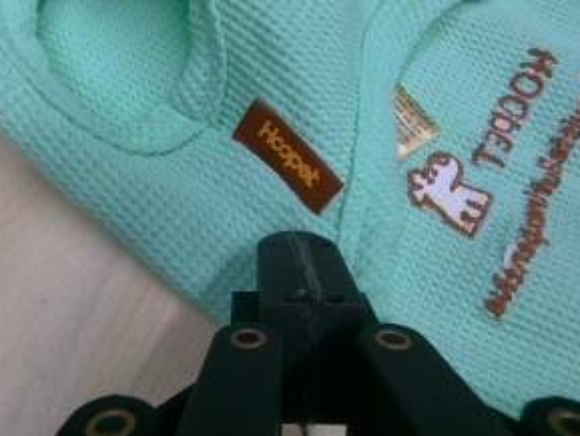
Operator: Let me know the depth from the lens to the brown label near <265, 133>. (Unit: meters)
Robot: approx. 0.098 meters
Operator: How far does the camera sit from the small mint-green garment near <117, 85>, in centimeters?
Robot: approx. 10.0 centimeters
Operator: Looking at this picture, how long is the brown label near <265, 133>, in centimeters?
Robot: approx. 2.7 centimeters
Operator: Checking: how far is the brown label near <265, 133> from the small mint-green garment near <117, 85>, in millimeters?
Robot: approx. 36 millimeters
